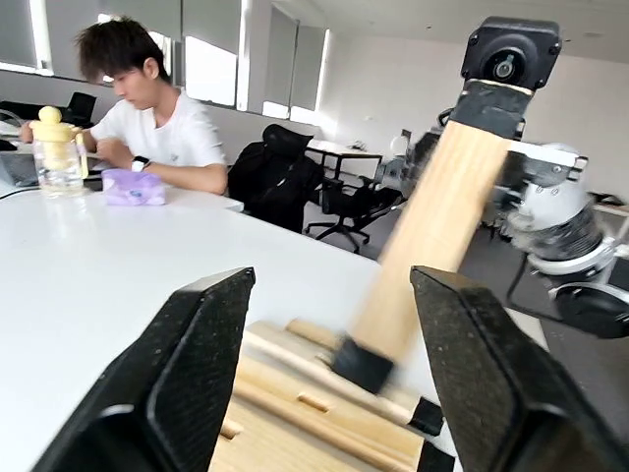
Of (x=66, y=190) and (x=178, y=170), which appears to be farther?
(x=178, y=170)

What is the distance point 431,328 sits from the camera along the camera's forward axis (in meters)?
0.084

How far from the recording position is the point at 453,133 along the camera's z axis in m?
0.188

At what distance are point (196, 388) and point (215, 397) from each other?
0.011 meters

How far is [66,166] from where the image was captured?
0.641m

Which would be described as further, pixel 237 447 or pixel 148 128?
pixel 148 128

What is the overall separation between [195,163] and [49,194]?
0.412 m

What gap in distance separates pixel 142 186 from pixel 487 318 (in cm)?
79.7

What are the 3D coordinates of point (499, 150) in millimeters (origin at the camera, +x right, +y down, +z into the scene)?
(105, -63, 179)

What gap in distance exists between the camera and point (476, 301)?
0.221 feet

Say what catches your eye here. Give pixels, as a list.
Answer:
- leg [431,236]

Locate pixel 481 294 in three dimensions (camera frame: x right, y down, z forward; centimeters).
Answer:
(3.6, 0.9, 6.9)

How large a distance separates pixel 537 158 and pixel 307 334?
0.979 feet

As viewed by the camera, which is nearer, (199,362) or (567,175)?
(199,362)

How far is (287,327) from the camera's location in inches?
15.27

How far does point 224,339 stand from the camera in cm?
7.7

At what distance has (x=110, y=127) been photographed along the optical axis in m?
1.023

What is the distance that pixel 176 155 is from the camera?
0.997m
